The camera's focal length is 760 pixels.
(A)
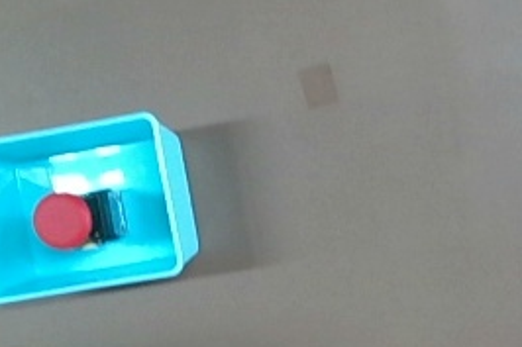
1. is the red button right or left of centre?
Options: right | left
left
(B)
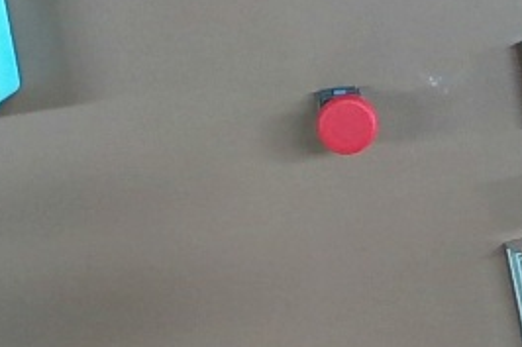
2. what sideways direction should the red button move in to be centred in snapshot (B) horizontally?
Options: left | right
left
